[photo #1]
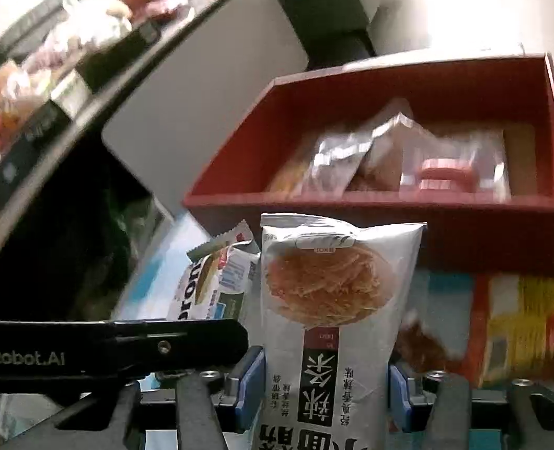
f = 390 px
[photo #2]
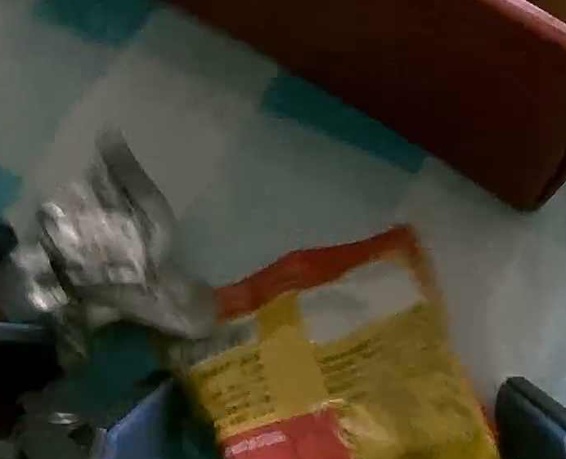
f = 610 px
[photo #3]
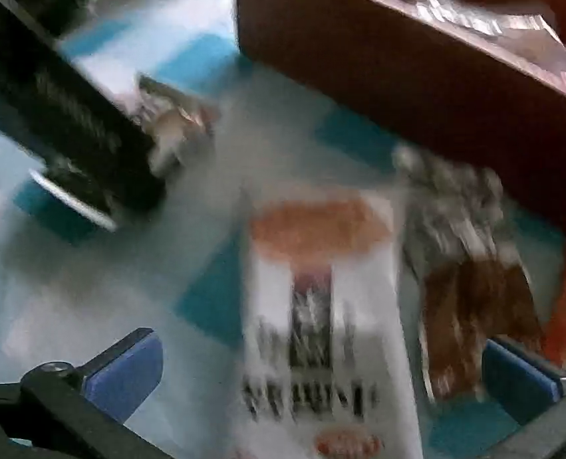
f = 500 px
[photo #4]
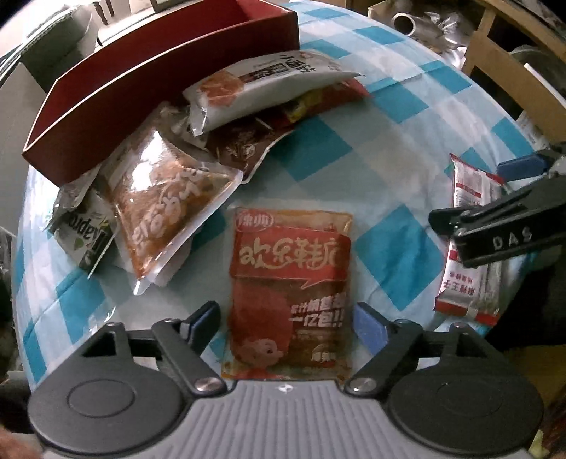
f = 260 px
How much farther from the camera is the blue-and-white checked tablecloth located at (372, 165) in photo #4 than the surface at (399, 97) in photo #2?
3.0 centimeters
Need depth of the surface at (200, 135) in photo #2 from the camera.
approximately 17.0 centimeters
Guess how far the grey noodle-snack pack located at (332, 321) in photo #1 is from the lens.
approximately 12.6 centimeters
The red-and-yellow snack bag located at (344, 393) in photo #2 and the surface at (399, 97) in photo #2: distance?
approximately 7.7 centimeters
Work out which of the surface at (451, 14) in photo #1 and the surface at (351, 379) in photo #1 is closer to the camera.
the surface at (351, 379) in photo #1
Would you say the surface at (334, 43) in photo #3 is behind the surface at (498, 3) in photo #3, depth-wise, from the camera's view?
no
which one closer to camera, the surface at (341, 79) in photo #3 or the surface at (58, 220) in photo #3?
the surface at (58, 220) in photo #3
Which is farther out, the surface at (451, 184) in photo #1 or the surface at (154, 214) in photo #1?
the surface at (154, 214) in photo #1
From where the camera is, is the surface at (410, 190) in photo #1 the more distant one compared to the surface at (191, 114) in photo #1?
no
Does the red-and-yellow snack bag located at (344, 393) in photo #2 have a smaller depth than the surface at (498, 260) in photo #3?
yes
